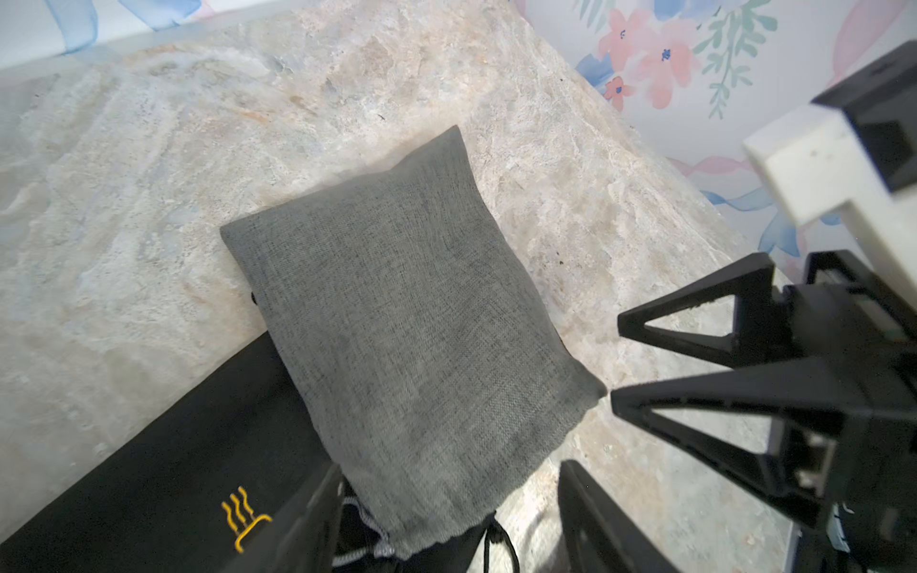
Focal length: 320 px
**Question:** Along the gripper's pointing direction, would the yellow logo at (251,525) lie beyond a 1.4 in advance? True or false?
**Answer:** true

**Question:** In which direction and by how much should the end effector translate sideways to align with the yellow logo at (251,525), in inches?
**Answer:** left by 4.7 in

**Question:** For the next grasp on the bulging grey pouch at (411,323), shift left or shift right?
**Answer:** left

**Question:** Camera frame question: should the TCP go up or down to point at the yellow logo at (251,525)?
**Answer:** down

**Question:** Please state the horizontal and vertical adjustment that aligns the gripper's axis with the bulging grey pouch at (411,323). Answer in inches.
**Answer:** left by 1.0 in and down by 1.0 in

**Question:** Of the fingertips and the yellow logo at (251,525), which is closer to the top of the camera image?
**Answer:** the fingertips

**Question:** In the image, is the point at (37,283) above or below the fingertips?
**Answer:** above

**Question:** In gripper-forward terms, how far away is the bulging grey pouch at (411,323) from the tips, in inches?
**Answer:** 4.7 in

